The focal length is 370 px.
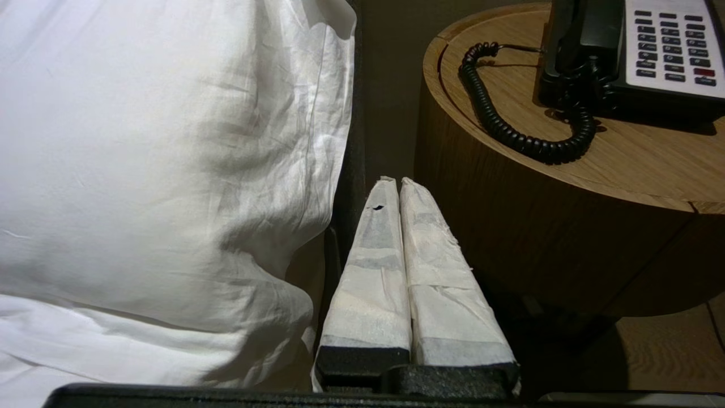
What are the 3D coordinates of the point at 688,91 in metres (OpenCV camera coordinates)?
(0.276, -0.101, 0.316)

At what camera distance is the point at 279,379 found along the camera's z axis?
12.19 inches

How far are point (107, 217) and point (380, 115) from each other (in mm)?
642

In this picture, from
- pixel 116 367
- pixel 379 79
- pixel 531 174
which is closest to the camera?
pixel 116 367

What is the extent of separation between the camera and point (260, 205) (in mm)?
268

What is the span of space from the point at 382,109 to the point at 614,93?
0.51m

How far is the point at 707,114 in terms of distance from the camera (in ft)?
1.05

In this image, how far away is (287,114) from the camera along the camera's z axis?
0.33m

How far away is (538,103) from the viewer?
0.37m

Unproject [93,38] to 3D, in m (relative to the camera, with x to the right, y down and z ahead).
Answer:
(-0.198, -0.123, 0.263)

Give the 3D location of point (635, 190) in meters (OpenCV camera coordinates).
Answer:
(0.207, -0.014, 0.284)

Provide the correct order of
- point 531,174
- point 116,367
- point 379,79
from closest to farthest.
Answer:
point 116,367
point 531,174
point 379,79

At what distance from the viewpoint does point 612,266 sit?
322 mm

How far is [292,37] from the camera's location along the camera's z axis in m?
0.34

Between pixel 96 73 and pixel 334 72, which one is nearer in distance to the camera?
pixel 96 73

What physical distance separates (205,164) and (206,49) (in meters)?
0.10

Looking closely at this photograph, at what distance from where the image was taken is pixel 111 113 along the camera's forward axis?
237 mm

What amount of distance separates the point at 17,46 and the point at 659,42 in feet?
1.76

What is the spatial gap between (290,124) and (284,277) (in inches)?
5.36

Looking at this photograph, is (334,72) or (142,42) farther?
(334,72)

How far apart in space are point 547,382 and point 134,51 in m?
0.87

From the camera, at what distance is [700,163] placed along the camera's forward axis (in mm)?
302

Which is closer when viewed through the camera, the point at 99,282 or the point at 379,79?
the point at 99,282
